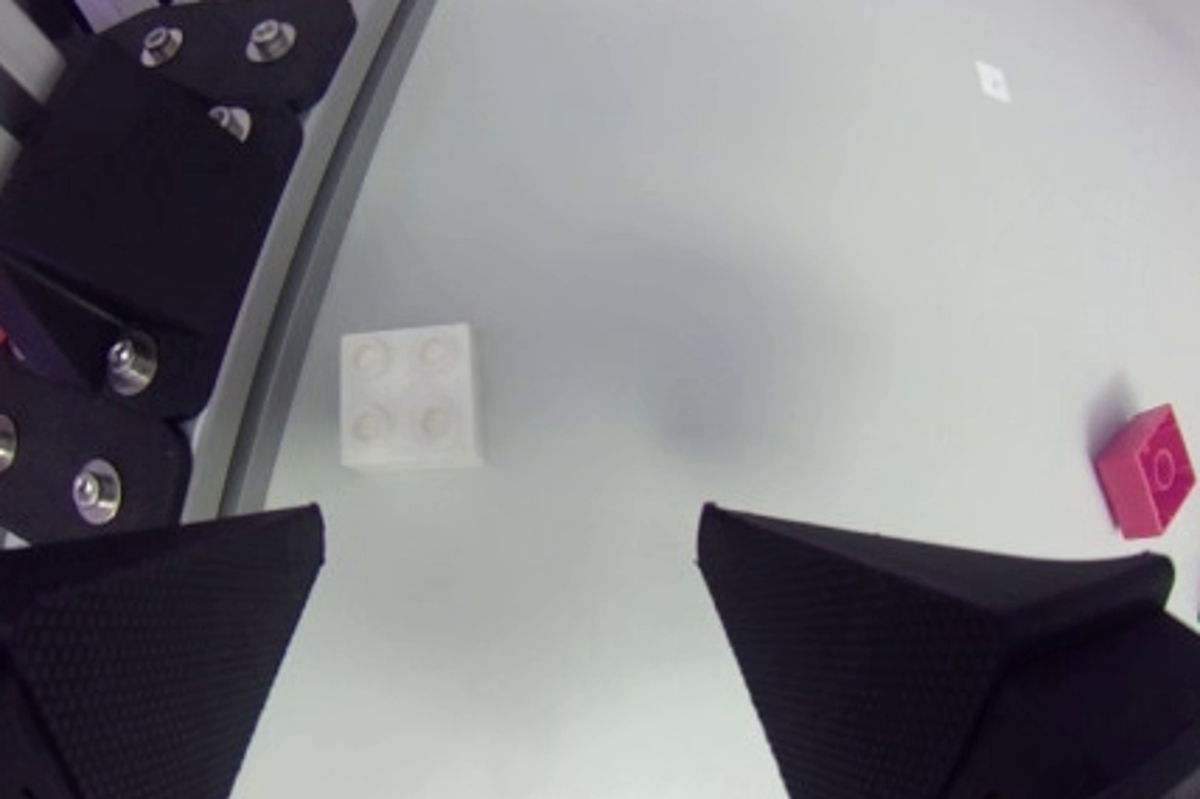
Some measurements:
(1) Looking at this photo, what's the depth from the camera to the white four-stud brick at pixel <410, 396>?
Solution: The white four-stud brick at pixel <410, 396> sits about 145 mm away.
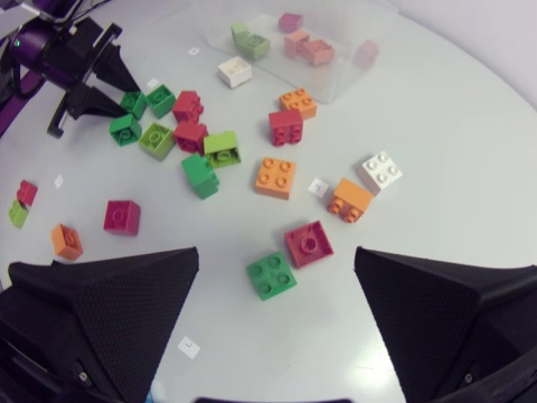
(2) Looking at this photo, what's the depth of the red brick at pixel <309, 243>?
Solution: The red brick at pixel <309, 243> sits about 211 mm away.
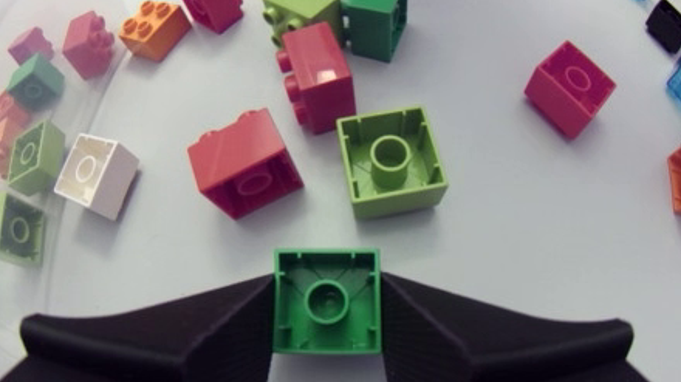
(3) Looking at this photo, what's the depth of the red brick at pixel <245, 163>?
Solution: The red brick at pixel <245, 163> sits about 108 mm away.
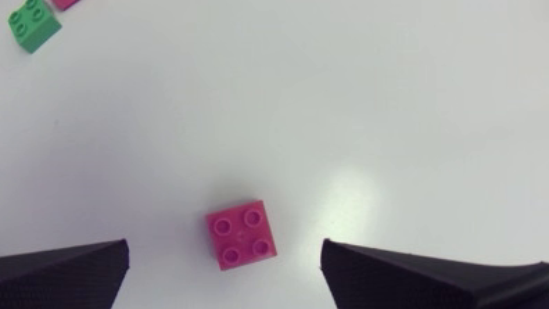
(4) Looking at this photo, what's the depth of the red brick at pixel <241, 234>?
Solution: The red brick at pixel <241, 234> sits about 163 mm away.
